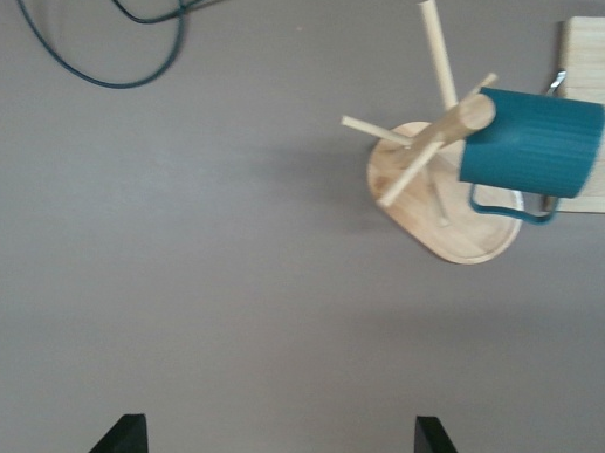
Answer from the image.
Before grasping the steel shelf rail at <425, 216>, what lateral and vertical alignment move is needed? no steel shelf rail in this image
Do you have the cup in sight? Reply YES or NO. YES
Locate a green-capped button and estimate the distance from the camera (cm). not in the image
